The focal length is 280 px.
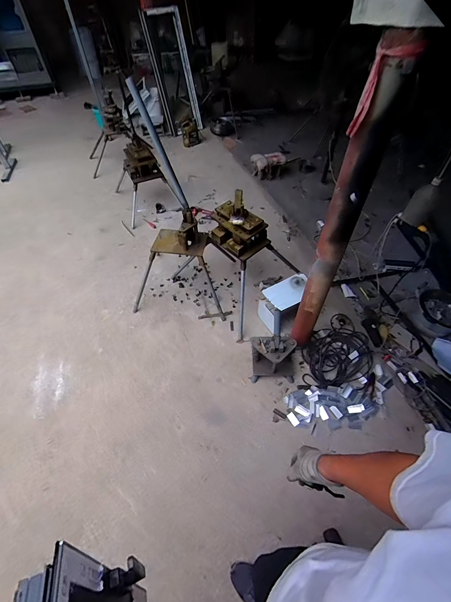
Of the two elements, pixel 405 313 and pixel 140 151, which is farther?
pixel 140 151

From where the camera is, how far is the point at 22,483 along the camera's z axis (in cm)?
127.4

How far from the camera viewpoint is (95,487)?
4.180ft

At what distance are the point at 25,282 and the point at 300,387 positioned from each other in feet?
6.719

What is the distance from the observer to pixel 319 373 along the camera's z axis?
1.540 meters

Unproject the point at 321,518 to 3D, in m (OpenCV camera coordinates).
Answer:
(0.404, 0.915, 1.191)

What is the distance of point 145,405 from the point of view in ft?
4.934

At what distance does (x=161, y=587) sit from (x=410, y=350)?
5.587 feet

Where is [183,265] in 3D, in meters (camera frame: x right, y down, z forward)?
(-0.313, -0.264, 2.130)

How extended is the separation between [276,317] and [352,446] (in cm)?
73.6

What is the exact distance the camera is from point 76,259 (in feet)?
7.080

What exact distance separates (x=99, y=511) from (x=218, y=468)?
53.7 cm

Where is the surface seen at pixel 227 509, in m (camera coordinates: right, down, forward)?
(0.010, 0.912, 1.237)

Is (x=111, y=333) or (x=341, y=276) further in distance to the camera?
(x=341, y=276)

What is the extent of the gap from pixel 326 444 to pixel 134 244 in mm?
1934

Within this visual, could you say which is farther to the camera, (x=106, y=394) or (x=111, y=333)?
(x=111, y=333)

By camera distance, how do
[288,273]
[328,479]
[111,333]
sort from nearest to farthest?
[328,479], [111,333], [288,273]

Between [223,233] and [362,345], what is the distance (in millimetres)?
1022

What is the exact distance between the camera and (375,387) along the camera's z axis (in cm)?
150.3

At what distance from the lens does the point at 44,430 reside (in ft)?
4.676

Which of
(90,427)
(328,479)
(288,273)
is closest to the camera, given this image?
(328,479)

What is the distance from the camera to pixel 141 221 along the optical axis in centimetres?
245.5

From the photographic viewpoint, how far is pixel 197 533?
118.8 cm
